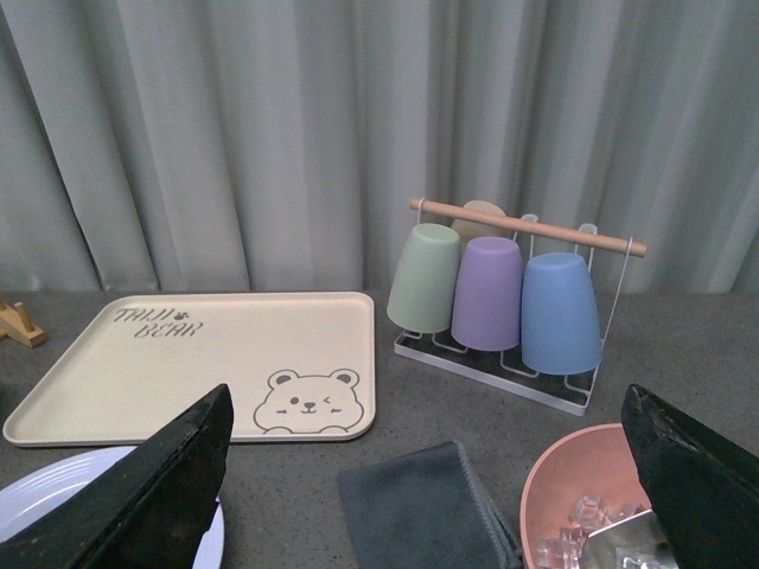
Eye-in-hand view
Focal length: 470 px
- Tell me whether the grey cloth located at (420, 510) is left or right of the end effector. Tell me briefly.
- Right, no doubt.
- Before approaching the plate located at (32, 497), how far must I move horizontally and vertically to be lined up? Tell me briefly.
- Roughly 12 inches to the left and 11 inches down.
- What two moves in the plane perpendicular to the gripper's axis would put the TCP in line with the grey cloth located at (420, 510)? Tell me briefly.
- Move 1 inch to the right and 11 inches down.
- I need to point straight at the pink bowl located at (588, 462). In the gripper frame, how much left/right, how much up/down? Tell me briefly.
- Go 6 inches to the right and 9 inches down.
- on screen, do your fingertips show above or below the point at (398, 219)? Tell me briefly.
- The fingertips appear below the point at (398, 219) in the image.
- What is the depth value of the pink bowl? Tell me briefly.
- Roughly 14 inches from the viewpoint.
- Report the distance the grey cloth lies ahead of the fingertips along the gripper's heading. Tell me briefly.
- Roughly 7 inches.
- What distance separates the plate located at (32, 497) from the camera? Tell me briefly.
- It's 15 inches away.
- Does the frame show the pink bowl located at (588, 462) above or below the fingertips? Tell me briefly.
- The pink bowl located at (588, 462) appears below the fingertips in the frame.
